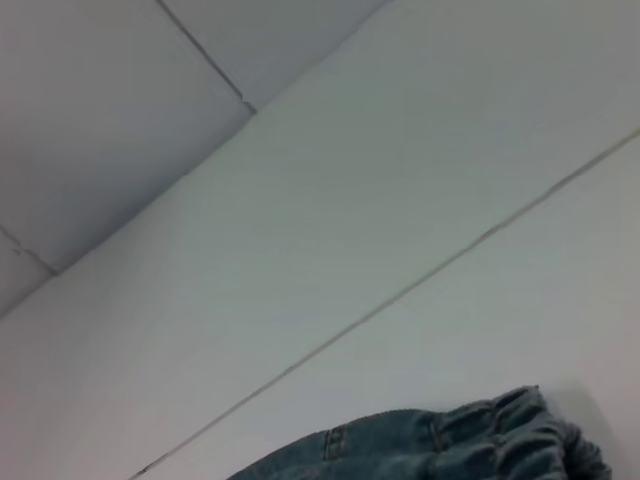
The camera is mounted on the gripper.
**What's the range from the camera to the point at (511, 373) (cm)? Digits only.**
29.3

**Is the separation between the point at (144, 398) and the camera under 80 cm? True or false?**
True

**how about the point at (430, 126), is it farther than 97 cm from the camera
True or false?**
False

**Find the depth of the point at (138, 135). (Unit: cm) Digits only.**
91.6

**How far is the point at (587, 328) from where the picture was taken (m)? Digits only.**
0.284

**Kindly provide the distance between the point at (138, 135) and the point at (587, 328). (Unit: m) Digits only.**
0.740

